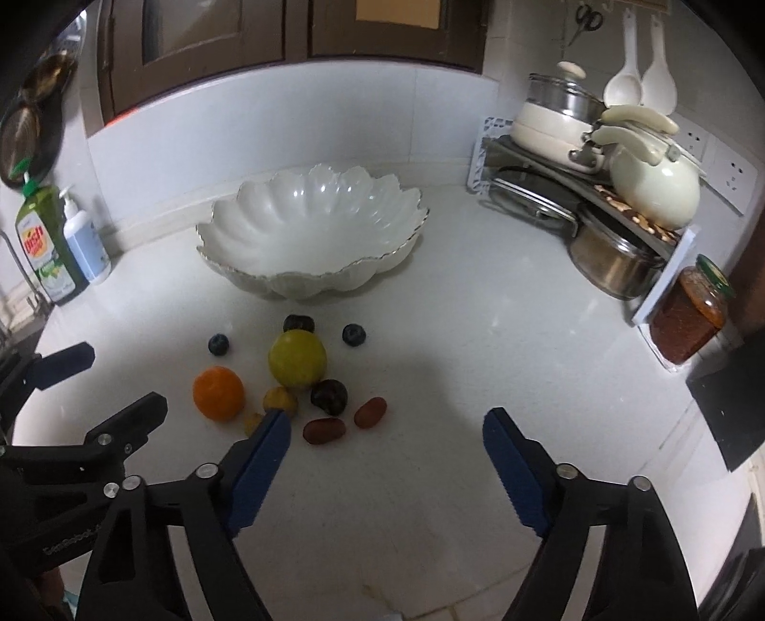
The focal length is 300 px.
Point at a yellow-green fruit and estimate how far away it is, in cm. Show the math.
Pixel: (296, 357)
Edges: (297, 329), (297, 388)
Apparent span = 388 - 329 = 59 px
Real span: about 4.5 cm
Depth = focal length * real span / apparent span = 300 * 4.5 / 59 = 22.9 cm
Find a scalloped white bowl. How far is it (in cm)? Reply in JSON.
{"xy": [293, 236], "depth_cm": 38.3}
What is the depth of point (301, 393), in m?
0.236
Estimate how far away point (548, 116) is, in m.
0.311
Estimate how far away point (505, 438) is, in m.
0.087
